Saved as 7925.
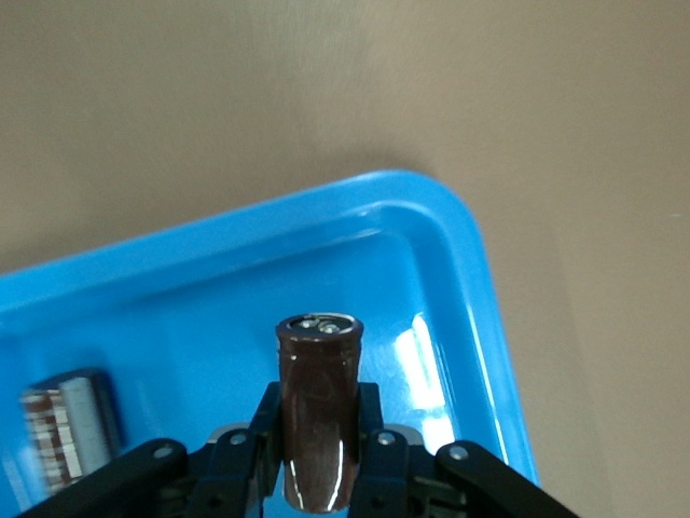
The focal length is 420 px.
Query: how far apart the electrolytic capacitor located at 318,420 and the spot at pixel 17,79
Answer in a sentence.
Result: Measured in 3D, the distance from the electrolytic capacitor located at 318,420 to the spot at pixel 17,79 is 197 mm.
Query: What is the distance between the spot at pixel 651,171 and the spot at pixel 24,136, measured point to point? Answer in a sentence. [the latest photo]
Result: The spot at pixel 24,136 lies at a distance from the spot at pixel 651,171 of about 287 mm.
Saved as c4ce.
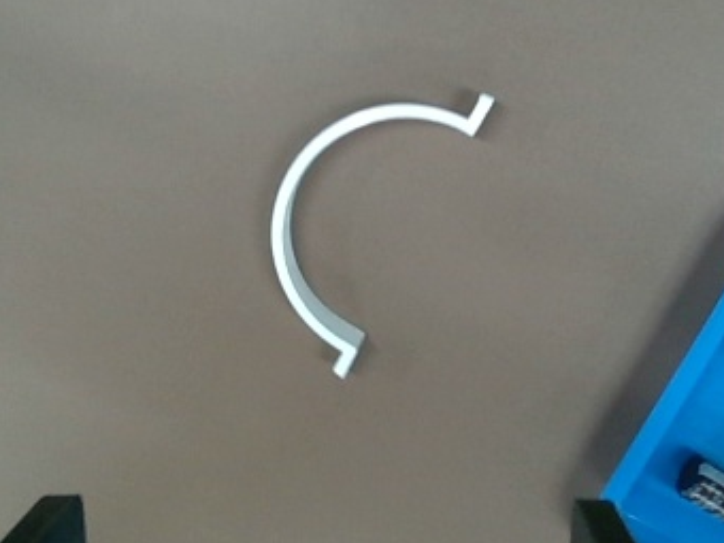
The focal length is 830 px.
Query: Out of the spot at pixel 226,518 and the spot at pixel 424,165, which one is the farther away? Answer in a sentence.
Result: Of the spot at pixel 226,518 and the spot at pixel 424,165, the more remote from the camera is the spot at pixel 226,518.
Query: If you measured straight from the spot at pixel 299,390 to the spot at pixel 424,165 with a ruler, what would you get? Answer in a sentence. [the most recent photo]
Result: The spot at pixel 299,390 and the spot at pixel 424,165 sit about 177 mm from each other.
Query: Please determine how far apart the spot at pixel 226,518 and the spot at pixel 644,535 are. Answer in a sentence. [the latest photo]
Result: Measured in 3D, the distance from the spot at pixel 226,518 to the spot at pixel 644,535 is 290 mm.
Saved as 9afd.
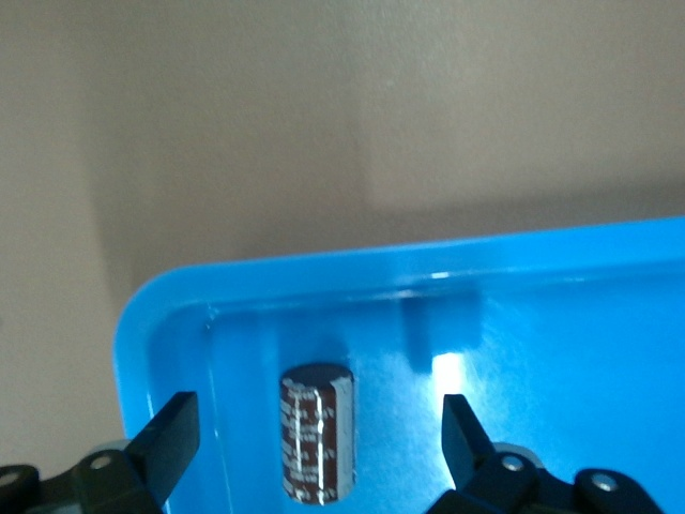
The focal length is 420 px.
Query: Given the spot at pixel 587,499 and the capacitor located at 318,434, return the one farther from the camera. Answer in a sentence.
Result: Of the spot at pixel 587,499 and the capacitor located at 318,434, the more remote from the camera is the capacitor located at 318,434.
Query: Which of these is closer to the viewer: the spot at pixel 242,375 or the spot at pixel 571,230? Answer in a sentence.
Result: Between the spot at pixel 242,375 and the spot at pixel 571,230, the one more in the foreground is the spot at pixel 571,230.
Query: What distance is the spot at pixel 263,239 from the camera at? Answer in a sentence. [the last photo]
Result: From where the picture was taken, the spot at pixel 263,239 is about 177 mm away.
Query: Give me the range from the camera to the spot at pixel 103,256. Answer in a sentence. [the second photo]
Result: The range from the camera to the spot at pixel 103,256 is 557 mm.
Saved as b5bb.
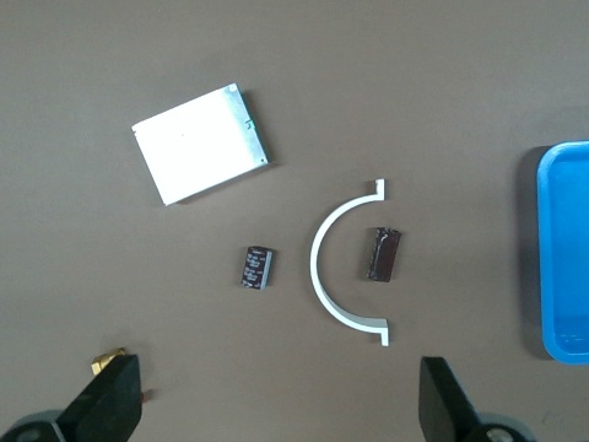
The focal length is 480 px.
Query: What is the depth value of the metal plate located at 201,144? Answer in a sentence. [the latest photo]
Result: The z-distance from the camera to the metal plate located at 201,144 is 542 mm.
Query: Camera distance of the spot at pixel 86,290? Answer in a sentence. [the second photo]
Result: The camera is separated from the spot at pixel 86,290 by 565 mm.
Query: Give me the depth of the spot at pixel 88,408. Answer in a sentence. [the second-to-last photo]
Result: The photo places the spot at pixel 88,408 at a depth of 193 mm.
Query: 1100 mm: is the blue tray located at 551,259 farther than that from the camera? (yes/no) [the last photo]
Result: no
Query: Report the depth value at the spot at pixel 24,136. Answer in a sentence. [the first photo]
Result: The depth of the spot at pixel 24,136 is 187 mm.
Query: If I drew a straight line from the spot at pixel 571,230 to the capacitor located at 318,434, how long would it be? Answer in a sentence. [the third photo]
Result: The Euclidean distance from the spot at pixel 571,230 to the capacitor located at 318,434 measures 114 mm.
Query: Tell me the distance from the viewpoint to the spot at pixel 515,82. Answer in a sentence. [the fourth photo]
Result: The distance between the lens and the spot at pixel 515,82 is 555 mm.
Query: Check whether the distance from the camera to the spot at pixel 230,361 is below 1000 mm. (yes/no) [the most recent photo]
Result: yes
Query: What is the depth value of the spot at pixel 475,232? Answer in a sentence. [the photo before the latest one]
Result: The spot at pixel 475,232 is at a depth of 171 mm.
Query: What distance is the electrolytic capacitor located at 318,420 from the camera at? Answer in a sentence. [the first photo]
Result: Seen from the camera, the electrolytic capacitor located at 318,420 lies at a depth of 137 mm.
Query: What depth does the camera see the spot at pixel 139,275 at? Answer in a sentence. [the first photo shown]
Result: The spot at pixel 139,275 lies at roughly 166 mm from the camera.
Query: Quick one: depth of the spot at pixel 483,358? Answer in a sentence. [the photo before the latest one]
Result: From the lens, the spot at pixel 483,358 is about 174 mm away.
